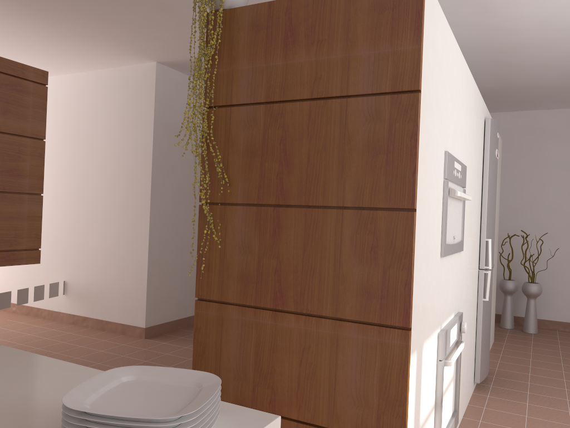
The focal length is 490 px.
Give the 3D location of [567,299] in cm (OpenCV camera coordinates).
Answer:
(317, 96, 553)

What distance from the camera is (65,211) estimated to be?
4.96m

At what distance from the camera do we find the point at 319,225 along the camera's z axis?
182 centimetres

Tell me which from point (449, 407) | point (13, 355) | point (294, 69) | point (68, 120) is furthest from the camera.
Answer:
point (68, 120)

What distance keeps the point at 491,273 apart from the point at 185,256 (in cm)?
282

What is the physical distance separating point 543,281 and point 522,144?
1600 millimetres

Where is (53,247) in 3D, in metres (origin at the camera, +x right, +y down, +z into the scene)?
(-2.37, 0.34, 5.04)

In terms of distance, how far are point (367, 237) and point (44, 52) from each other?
3810 millimetres

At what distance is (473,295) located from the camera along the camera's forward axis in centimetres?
322

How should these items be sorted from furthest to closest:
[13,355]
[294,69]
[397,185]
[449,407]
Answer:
[449,407] > [294,69] > [397,185] > [13,355]

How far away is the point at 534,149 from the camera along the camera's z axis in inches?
225

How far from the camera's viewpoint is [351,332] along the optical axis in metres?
1.75

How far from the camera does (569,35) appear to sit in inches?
136

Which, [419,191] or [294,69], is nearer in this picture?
[419,191]

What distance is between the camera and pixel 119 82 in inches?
183

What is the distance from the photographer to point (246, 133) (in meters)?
1.97

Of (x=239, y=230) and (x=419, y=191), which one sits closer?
(x=419, y=191)

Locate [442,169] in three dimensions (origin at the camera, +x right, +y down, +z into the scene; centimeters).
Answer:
(67, -19, 208)

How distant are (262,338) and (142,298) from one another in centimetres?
284

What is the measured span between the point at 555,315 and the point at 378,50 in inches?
198

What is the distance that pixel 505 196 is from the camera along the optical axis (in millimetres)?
5851

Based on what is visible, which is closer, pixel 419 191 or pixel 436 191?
pixel 419 191

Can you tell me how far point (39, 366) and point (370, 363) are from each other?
1.05 m
